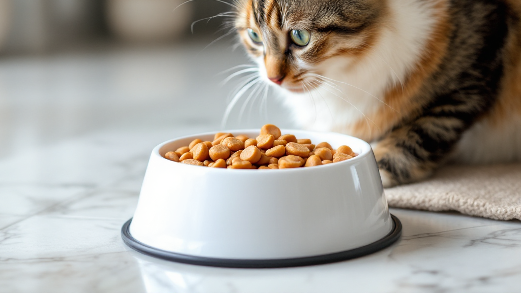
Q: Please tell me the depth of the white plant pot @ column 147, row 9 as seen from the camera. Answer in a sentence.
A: The range from the camera to the white plant pot @ column 147, row 9 is 2008 millimeters.
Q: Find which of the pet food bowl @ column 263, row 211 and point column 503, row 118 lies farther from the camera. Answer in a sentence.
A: In terms of distance to the camera, between the pet food bowl @ column 263, row 211 and point column 503, row 118 the larger belongs to point column 503, row 118.
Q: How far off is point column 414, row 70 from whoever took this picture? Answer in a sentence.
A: From where the picture was taken, point column 414, row 70 is about 765 millimeters away.
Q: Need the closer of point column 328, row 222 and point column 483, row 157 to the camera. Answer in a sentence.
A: Between point column 328, row 222 and point column 483, row 157, the one that comes first in depth is point column 328, row 222.
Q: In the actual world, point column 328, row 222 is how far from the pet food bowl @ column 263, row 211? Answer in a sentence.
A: distance from point column 328, row 222 to the pet food bowl @ column 263, row 211 is roughly 40 millimeters
